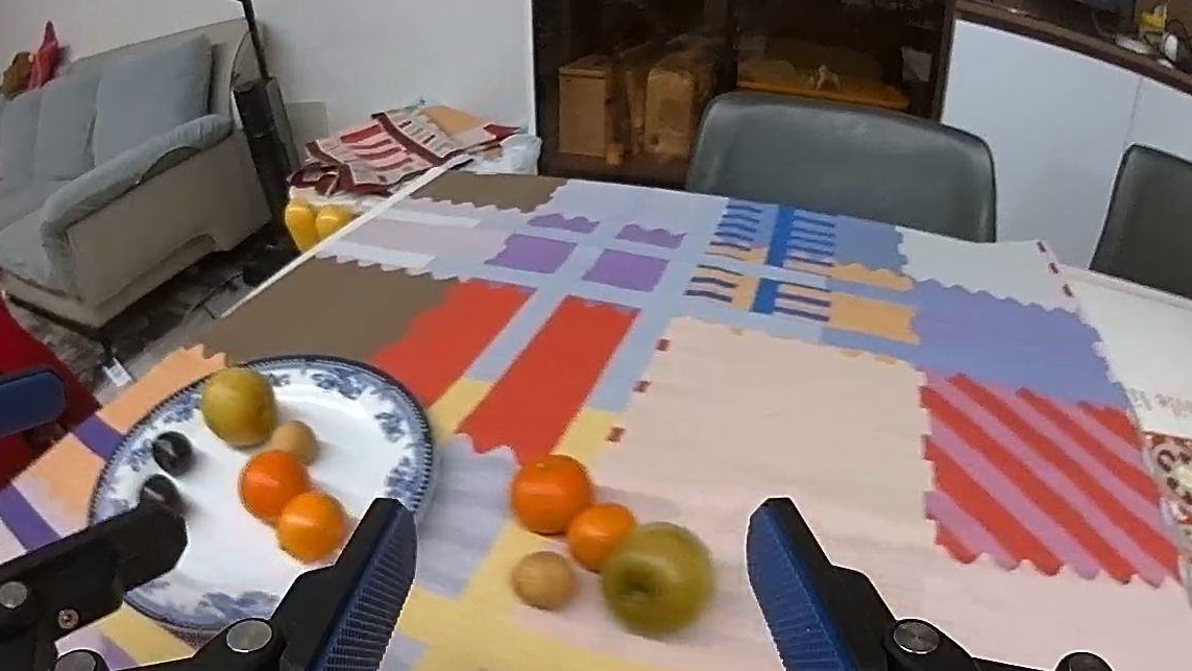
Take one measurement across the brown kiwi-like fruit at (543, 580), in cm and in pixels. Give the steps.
True size ≈ 2.9 cm
Edge pixels: (510, 580), (576, 580)
Size in the image = 576 − 510 = 66 px
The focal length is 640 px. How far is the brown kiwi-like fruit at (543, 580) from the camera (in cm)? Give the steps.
Distance = focal length × true size / size in the image = 640 × 2.9 / 66 = 28.1 cm
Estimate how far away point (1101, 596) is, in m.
0.244
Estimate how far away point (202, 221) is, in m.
1.849
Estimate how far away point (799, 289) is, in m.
0.517
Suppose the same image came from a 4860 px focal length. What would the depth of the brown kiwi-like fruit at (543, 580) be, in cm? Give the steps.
Distance = focal length × true size / size in the image = 4860 × 2.9 / 66 = 213.5 cm
